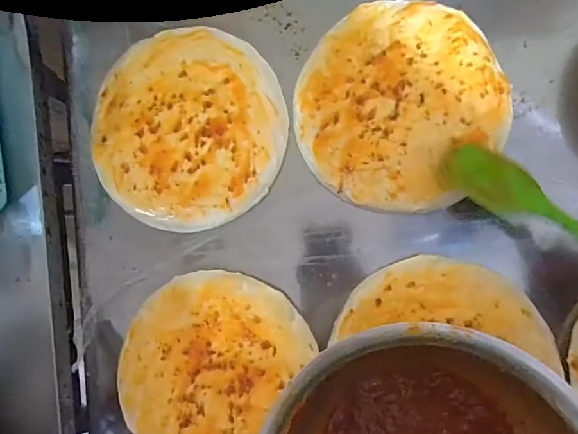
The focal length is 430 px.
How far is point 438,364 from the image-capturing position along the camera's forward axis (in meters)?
0.293

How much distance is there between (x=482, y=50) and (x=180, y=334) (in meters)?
0.397

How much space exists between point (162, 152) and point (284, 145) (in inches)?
4.89

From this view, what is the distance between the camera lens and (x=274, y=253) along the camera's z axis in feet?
2.643

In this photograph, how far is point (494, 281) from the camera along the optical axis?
15.94 inches

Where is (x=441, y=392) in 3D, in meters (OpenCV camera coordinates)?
(0.102, 0.118, 0.295)

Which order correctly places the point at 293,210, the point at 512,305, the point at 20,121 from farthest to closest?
1. the point at 293,210
2. the point at 20,121
3. the point at 512,305

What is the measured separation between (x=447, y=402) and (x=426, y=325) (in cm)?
8.0

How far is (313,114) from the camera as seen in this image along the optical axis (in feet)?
1.411

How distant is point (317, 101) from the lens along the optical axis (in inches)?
16.89

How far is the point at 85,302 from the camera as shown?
1.485 ft

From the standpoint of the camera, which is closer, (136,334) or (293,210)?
(136,334)

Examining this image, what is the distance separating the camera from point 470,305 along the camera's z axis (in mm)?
405

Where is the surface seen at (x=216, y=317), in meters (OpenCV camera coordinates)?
(-0.072, 0.099, 0.424)

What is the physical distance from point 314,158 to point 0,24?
363 mm

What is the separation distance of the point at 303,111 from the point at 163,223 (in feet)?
0.594

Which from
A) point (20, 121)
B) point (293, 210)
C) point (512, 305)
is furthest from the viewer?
point (293, 210)

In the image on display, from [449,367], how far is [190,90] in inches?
13.38

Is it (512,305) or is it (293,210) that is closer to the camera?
(512,305)

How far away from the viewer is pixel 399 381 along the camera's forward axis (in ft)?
0.989

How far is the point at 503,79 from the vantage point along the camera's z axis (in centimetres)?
41.3

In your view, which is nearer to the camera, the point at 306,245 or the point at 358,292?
the point at 358,292

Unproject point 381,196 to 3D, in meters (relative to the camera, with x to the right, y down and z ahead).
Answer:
(0.089, -0.020, 0.423)
